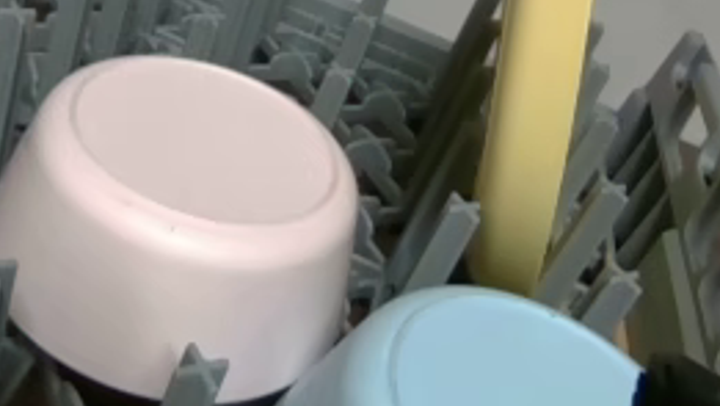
Query: So how far away from us is the spot at pixel x=685, y=388 in this picture?
Result: 9 cm.
Query: What distance separates the spot at pixel x=211, y=194 from the spot at pixel x=241, y=48?
Result: 24 cm.
Query: nearer the camera? the spot at pixel x=211, y=194 or the spot at pixel x=241, y=48
Result: The spot at pixel x=211, y=194.
Query: Find how much deeper the spot at pixel x=417, y=40 is than the spot at pixel x=172, y=200 in this image.
Result: 30 cm.
